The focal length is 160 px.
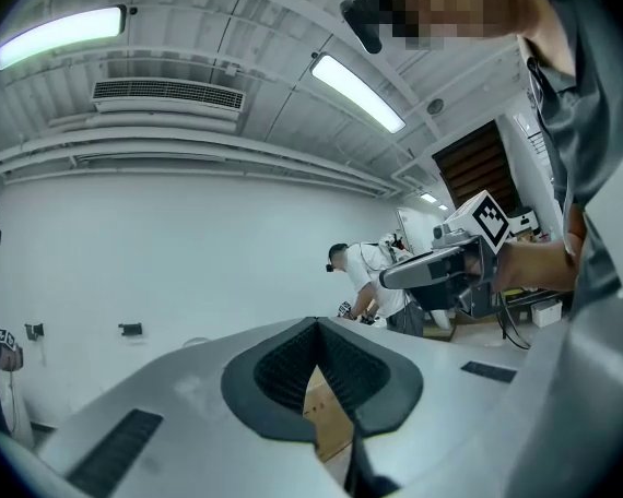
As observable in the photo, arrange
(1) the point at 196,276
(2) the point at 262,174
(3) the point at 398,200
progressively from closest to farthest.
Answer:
1. (1) the point at 196,276
2. (2) the point at 262,174
3. (3) the point at 398,200

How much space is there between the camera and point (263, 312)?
1.494m

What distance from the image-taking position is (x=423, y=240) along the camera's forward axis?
3.962m

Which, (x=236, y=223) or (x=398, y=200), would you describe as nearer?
(x=236, y=223)

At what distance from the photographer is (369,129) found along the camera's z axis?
1716mm

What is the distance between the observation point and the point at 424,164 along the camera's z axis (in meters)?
2.334

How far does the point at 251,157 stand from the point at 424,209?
16.712 ft

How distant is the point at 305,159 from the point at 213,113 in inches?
39.48

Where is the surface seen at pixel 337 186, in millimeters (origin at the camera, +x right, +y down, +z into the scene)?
(379, -921, 2301)

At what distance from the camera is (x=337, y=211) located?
2.407 meters

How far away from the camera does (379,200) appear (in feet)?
10.672

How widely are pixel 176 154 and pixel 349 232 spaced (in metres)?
2.346

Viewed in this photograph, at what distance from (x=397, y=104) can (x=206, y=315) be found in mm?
2806

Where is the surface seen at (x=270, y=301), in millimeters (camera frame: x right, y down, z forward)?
(-396, 519, 1556)

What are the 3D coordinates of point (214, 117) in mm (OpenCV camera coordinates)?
(-818, -1093, 1024)

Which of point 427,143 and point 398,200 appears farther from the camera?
point 398,200

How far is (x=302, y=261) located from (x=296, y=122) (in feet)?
5.095

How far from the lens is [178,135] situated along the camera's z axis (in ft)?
3.036

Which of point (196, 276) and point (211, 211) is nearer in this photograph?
point (196, 276)

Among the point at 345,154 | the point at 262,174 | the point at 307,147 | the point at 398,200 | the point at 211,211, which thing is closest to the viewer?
the point at 211,211

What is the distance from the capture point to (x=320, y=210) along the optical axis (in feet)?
7.297

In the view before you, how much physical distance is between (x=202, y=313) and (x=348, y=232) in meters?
2.063

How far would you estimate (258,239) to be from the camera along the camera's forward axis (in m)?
1.645
